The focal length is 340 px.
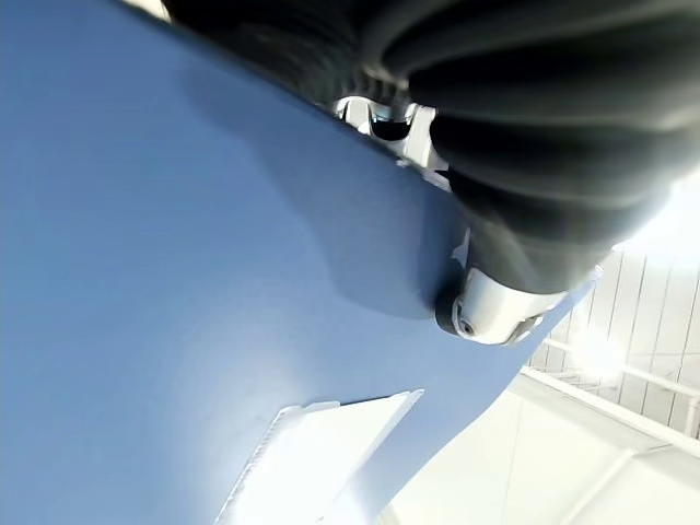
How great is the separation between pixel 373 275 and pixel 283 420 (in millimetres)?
66

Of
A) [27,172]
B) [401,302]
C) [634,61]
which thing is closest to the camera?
[634,61]

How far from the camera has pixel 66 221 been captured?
6.3 cm

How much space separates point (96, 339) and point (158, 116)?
0.167 ft

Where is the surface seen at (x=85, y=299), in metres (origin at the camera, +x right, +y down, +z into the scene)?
(-0.056, 0.004, 0.071)

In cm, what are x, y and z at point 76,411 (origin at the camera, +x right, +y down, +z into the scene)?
(-7.0, 3.3, 8.6)

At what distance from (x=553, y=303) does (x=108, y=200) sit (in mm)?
97

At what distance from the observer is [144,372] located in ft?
0.29

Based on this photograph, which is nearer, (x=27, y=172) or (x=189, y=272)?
(x=27, y=172)

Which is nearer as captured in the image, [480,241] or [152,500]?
[480,241]

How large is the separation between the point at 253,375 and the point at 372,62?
0.09 metres

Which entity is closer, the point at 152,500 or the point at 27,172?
the point at 27,172

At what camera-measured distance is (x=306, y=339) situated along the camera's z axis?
0.11m

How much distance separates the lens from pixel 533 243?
0.06 meters

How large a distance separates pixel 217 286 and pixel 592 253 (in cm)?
8.1

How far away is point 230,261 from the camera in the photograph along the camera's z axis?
3.18 inches

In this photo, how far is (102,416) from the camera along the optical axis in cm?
9.1

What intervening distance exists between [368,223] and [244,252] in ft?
0.11

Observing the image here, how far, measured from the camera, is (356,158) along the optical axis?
0.260 feet

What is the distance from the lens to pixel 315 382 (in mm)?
121

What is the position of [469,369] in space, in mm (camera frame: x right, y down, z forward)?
(55, 43, 166)

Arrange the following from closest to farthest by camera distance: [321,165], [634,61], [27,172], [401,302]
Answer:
1. [634,61]
2. [27,172]
3. [321,165]
4. [401,302]

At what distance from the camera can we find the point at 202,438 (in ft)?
0.37
